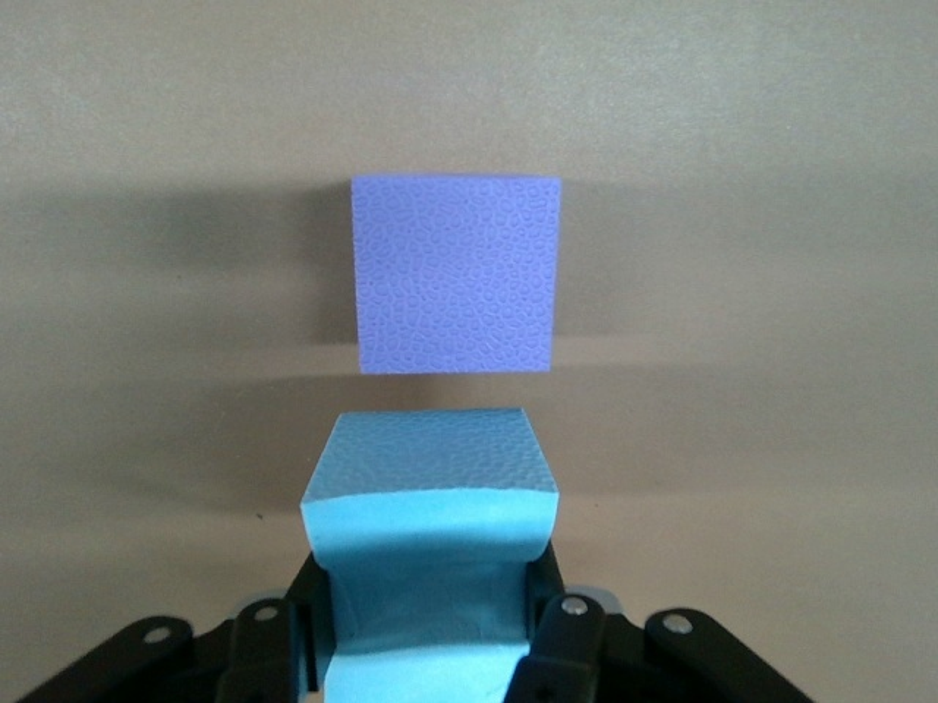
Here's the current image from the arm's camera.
- Teleop here, how wide is the blue block at pixel <455, 249> so I can set the jaws? A rough figure will do.
- Around 2 inches.
- the depth at the blue block at pixel <455, 249>? A rough figure will do.
- Around 6 inches.
